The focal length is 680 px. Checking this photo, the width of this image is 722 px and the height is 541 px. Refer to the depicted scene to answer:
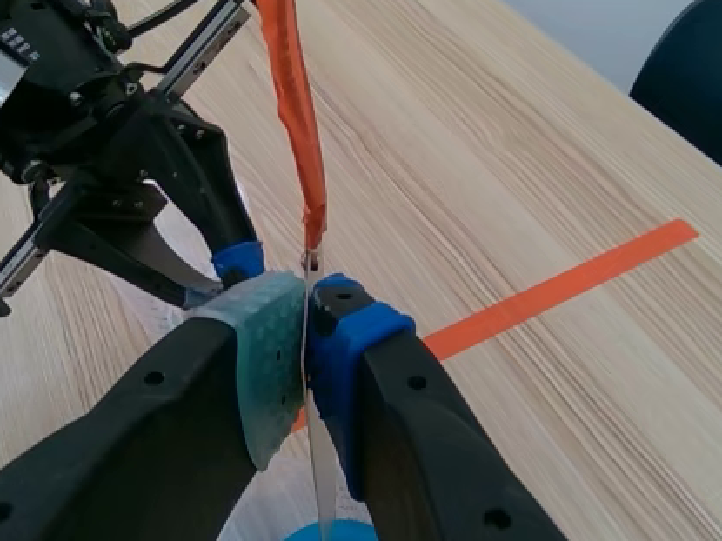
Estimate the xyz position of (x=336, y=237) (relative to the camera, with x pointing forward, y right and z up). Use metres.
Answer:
(0.488, -0.017, 0.023)

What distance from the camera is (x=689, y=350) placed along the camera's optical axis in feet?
1.337

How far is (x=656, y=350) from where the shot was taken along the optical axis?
410 millimetres

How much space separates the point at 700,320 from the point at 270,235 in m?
0.292

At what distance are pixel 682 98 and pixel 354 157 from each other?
29.6cm

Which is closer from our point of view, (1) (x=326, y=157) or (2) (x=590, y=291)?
(2) (x=590, y=291)

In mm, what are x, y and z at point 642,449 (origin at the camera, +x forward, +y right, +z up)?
(371, 156, -99)

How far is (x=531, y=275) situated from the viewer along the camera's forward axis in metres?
0.453

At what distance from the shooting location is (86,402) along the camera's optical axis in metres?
0.415

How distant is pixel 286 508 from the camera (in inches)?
14.33

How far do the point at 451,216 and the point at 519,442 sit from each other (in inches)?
7.03

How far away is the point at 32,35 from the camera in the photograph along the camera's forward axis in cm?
24.8

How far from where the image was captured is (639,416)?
0.383 m

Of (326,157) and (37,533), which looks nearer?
(37,533)

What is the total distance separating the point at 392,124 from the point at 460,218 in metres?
0.119

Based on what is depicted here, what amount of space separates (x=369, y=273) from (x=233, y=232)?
213 mm

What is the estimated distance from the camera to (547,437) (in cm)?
37.9

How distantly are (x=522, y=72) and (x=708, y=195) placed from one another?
0.639 ft

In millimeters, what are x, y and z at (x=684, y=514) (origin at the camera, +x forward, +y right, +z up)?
(347, 169, -127)

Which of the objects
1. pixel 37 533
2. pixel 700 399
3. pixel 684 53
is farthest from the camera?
pixel 684 53

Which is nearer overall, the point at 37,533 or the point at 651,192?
the point at 37,533

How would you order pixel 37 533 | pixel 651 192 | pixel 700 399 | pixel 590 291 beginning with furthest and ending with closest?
pixel 651 192 > pixel 590 291 > pixel 700 399 > pixel 37 533

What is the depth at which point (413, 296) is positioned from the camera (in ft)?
1.475
